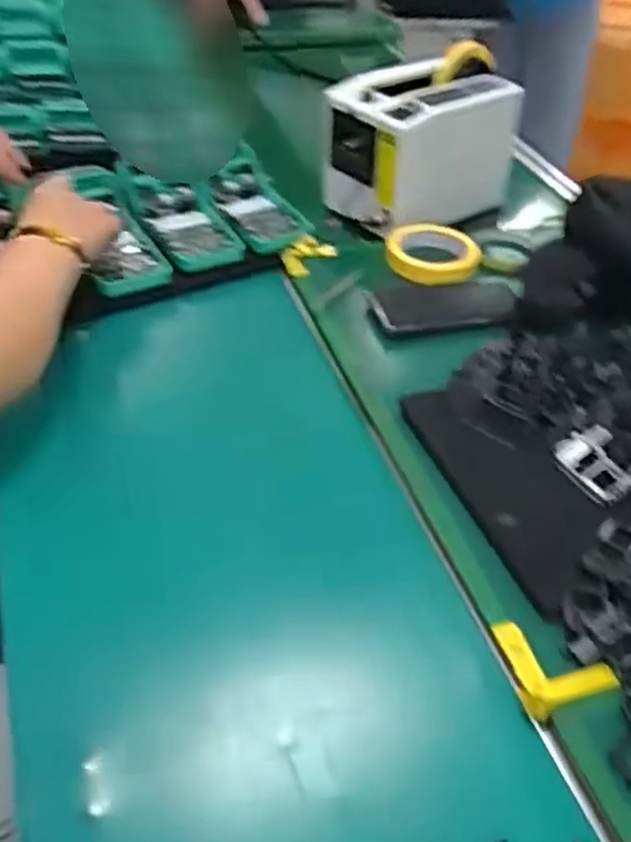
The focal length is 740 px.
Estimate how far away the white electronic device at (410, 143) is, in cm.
92.6
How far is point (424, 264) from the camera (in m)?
0.830
